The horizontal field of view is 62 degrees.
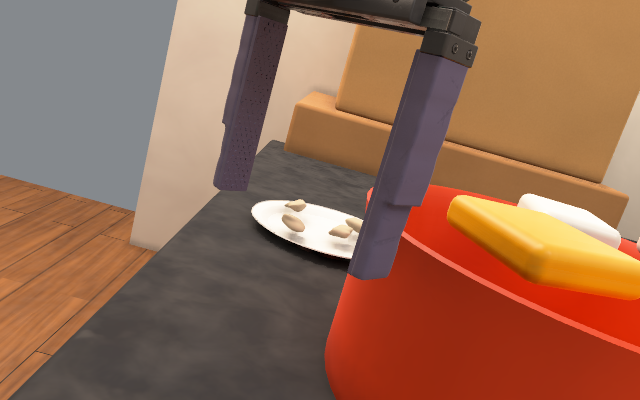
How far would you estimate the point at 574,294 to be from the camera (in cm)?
59.3

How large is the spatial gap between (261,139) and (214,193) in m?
0.310

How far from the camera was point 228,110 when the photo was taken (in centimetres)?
36.5

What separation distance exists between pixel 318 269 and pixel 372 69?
0.889 m

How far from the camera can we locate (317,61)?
6.964ft

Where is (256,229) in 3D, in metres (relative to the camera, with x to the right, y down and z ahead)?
(-0.086, 0.040, 0.717)

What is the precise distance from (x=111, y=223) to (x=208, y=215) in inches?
77.37

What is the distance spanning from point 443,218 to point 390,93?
89.2 centimetres

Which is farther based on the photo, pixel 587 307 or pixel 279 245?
pixel 279 245

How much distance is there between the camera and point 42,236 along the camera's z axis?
7.122 ft

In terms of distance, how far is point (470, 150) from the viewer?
1.370 metres

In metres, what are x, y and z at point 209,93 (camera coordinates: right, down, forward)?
(-0.450, -0.433, 2.168)

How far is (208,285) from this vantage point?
1.699ft

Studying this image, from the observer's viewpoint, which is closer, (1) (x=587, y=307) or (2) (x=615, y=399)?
(2) (x=615, y=399)

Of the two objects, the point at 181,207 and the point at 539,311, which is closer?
the point at 539,311

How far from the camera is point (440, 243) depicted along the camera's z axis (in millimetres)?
591

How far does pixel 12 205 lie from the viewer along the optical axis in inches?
93.95

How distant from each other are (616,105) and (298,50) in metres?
1.173

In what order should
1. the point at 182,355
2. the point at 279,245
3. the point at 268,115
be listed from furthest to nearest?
the point at 268,115
the point at 279,245
the point at 182,355

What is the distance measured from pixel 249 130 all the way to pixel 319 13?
3.64 inches

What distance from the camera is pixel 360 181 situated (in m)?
1.257

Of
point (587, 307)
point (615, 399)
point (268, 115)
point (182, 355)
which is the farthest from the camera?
point (268, 115)

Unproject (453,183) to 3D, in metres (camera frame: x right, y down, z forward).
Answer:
(0.346, -0.043, 1.382)
